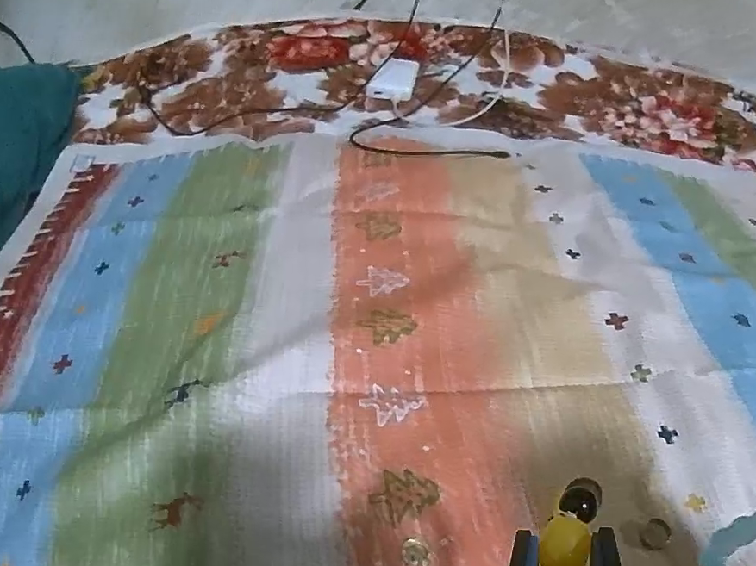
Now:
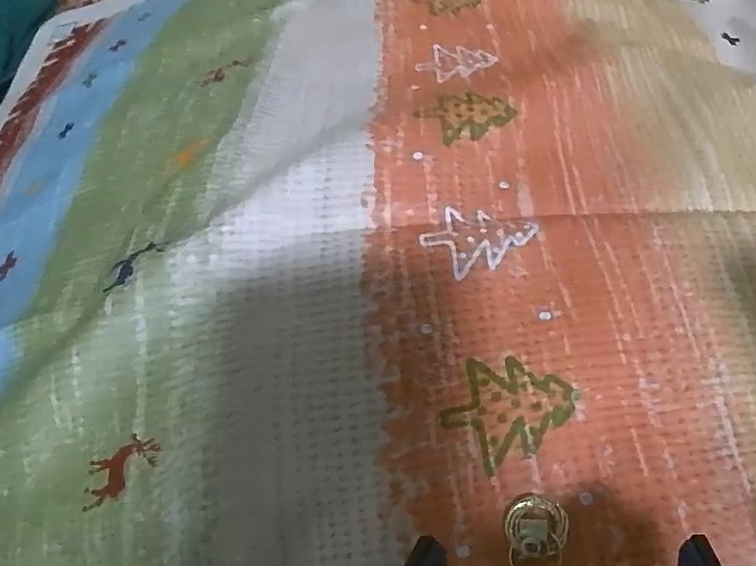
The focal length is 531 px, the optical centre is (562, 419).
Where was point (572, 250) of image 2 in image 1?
[444, 412]
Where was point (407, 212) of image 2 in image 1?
[352, 385]
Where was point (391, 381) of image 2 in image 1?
[343, 478]
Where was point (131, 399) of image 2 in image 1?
[184, 472]
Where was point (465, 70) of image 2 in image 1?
[387, 288]
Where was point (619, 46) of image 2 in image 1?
[487, 270]
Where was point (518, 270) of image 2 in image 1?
[413, 423]
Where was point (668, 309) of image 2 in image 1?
[495, 446]
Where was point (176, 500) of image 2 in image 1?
[216, 529]
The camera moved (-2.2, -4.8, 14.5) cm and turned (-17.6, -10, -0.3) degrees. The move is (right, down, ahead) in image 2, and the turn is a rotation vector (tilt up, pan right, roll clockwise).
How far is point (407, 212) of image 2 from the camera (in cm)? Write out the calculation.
Match in image 1: (352, 385)
Lens distortion: too large to triangulate
Estimated depth ≈ 18.6 cm
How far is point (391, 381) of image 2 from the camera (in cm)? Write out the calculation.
Match in image 1: (343, 478)
Lens distortion: too large to triangulate
Estimated depth ≈ 16.4 cm
